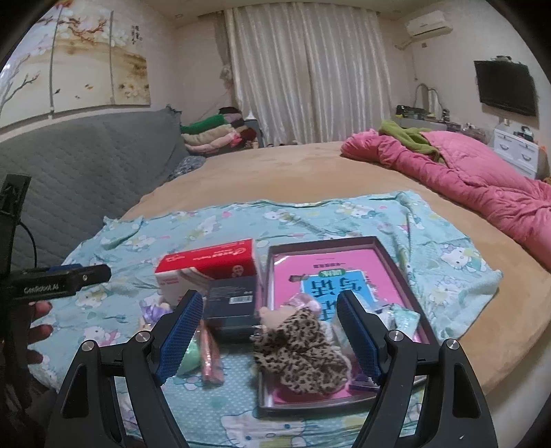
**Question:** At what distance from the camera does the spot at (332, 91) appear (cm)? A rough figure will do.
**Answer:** approx. 233 centimeters

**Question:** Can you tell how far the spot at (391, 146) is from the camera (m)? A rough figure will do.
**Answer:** approx. 0.86 meters

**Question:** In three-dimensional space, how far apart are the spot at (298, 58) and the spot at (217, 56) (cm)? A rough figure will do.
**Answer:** approx. 109 centimeters

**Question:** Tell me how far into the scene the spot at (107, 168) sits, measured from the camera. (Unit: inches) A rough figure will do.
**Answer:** approx. 31 inches

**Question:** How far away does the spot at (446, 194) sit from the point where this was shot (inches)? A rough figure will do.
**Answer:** approx. 22 inches

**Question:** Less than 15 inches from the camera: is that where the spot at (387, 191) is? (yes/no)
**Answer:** no

